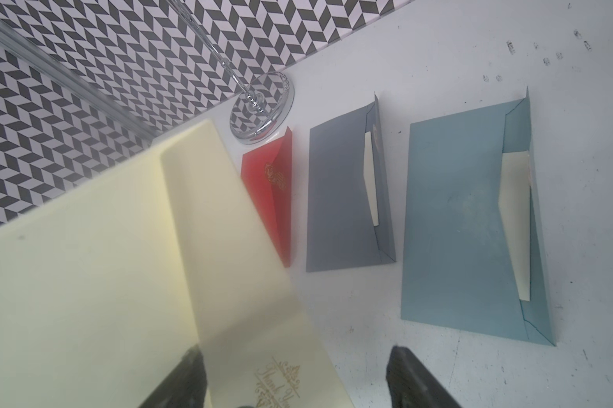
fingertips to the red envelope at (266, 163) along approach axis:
336 mm.
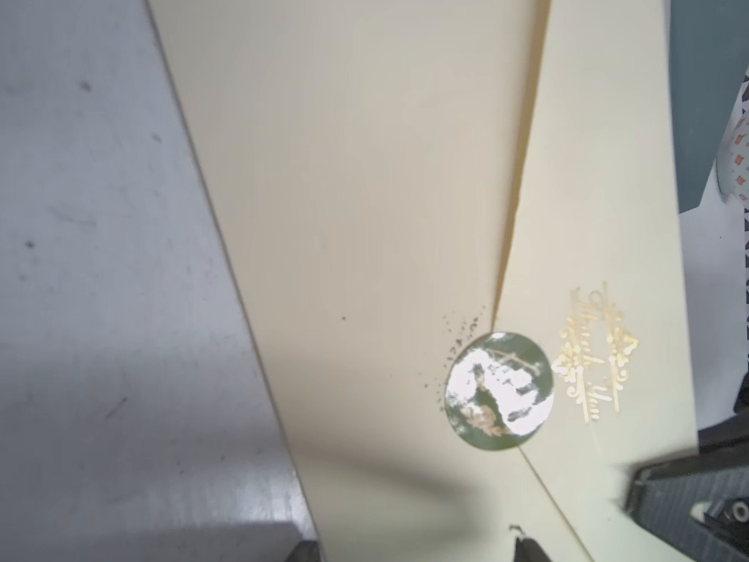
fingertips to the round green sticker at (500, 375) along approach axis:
25 mm.
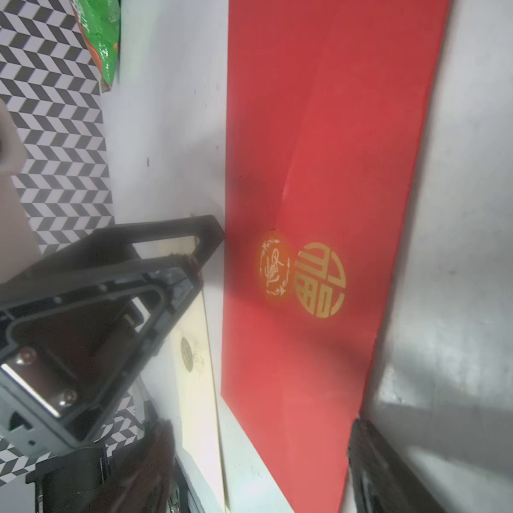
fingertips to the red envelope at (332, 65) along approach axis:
43 mm.
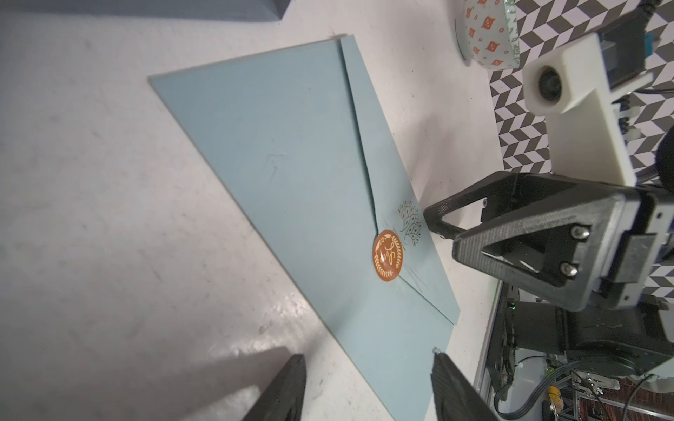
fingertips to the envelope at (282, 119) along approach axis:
51 mm.
